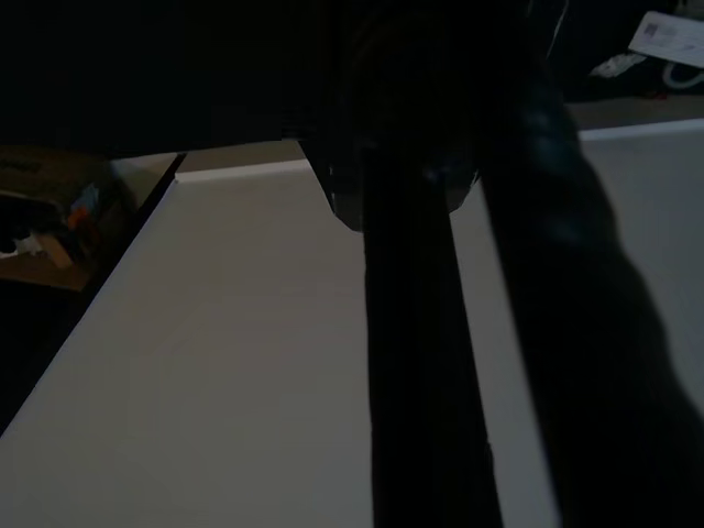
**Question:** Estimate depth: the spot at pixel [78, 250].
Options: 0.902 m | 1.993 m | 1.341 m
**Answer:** 0.902 m

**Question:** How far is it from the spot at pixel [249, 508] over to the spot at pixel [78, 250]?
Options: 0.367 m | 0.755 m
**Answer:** 0.755 m

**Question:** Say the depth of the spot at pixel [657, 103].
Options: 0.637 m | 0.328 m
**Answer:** 0.637 m

